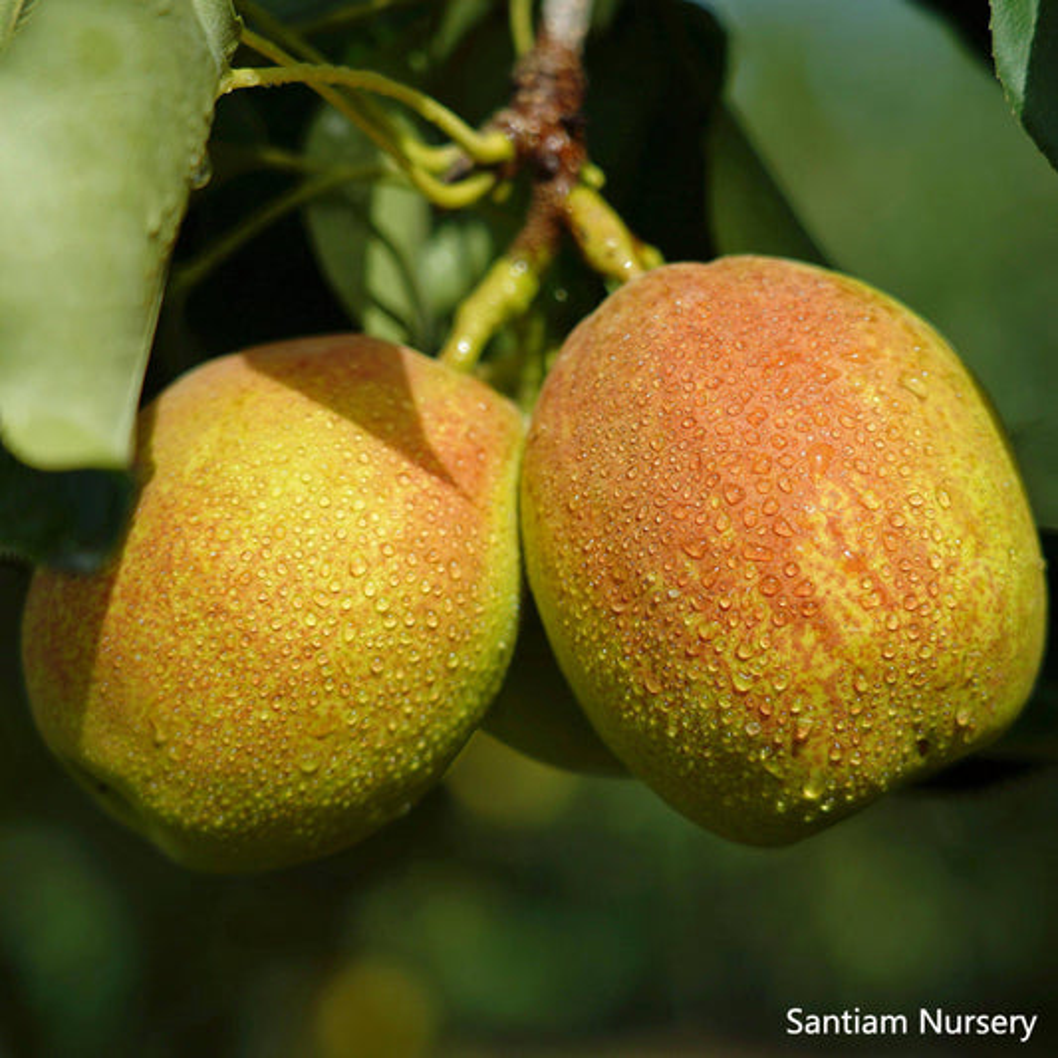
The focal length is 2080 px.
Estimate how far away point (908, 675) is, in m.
0.27
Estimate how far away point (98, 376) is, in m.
0.22
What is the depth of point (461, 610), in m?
0.28
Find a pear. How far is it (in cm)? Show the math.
Pixel: (777, 542)
Edge pixels: (661, 268), (880, 793)
Size in the image = √((880 - 661)² + (793 - 268)²) = 569 px
Physical size ≈ 7.4 cm
Depth = focal length · physical size / size in the image = 2080 · 7.4 / 569 = 27.1 cm
